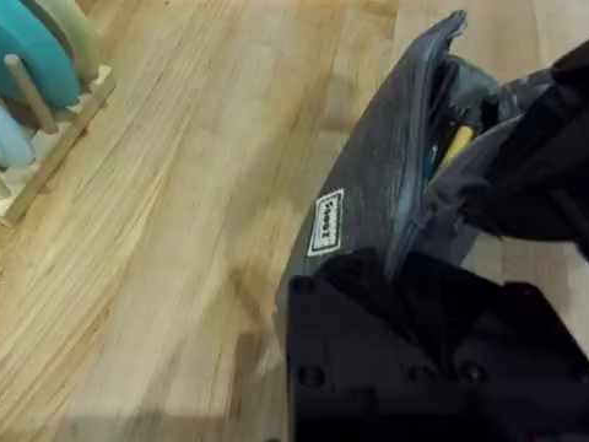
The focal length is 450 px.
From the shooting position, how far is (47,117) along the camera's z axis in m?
0.260

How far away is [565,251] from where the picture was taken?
313 mm

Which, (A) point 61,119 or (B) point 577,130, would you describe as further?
(A) point 61,119

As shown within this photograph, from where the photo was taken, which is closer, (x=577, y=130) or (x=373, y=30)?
(x=577, y=130)

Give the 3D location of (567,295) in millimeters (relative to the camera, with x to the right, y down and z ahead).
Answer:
(176, 48, 296)

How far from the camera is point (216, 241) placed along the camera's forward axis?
0.271 meters

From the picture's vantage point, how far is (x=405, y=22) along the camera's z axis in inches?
16.11

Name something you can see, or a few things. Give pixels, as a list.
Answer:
- wooden dish rack [37, 136]

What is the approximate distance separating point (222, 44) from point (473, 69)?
0.189 meters

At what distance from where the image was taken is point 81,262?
0.251m

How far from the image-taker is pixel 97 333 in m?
0.233

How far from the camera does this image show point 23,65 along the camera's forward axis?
0.228 m

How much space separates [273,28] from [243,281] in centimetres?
22.7

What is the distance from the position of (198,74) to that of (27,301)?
7.77 inches

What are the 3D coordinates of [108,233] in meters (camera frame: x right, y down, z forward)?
(-0.111, 0.008, 0.262)

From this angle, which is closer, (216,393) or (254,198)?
(216,393)

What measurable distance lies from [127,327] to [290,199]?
127mm

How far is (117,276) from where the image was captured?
0.819 ft
